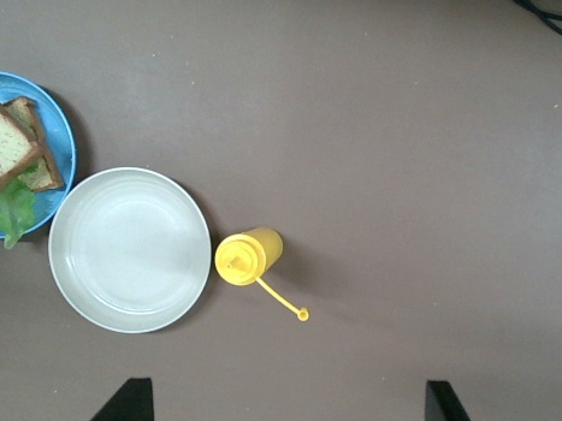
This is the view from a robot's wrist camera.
How far is it from the fingertips to the yellow squeeze bottle at x=244, y=255?
Answer:
26.6 cm
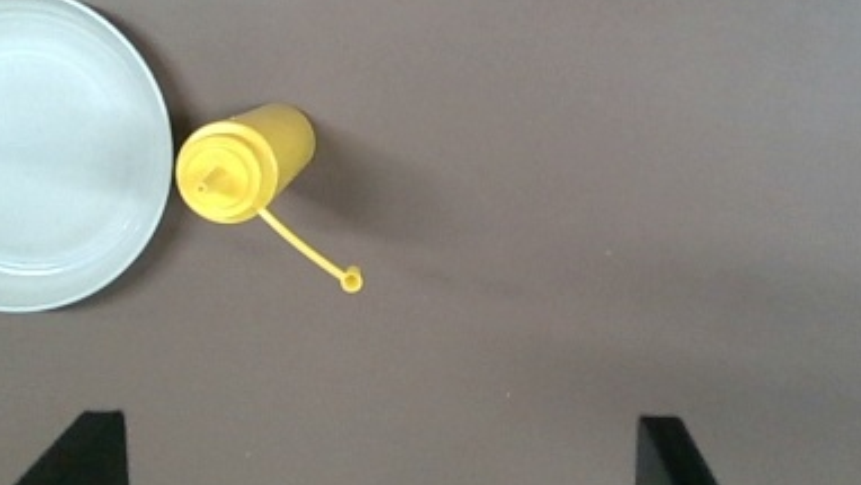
How far is it from the fingertips to the yellow squeeze bottle at x=240, y=161?
Answer:
25.0 cm
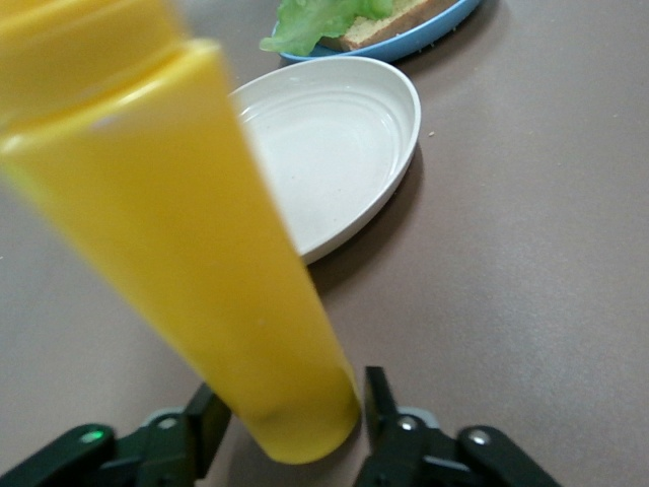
How far is it from the fingertips to the plate at x=332, y=124?
Answer:
17.4 cm
